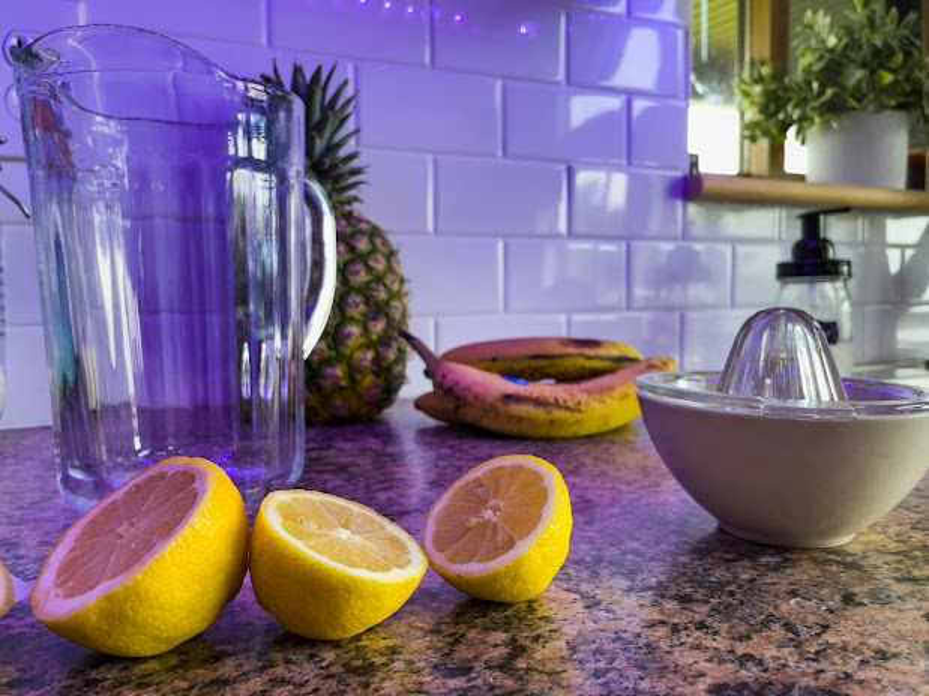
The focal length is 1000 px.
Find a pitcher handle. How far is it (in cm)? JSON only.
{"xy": [327, 263], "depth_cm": 56.4}
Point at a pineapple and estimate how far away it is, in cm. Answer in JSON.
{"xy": [360, 279], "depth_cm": 71.9}
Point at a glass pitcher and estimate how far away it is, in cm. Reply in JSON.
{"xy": [168, 260], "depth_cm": 48.7}
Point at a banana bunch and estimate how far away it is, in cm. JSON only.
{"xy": [536, 402], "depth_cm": 67.6}
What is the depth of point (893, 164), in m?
1.076
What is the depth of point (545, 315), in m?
0.915
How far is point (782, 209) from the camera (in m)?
1.038
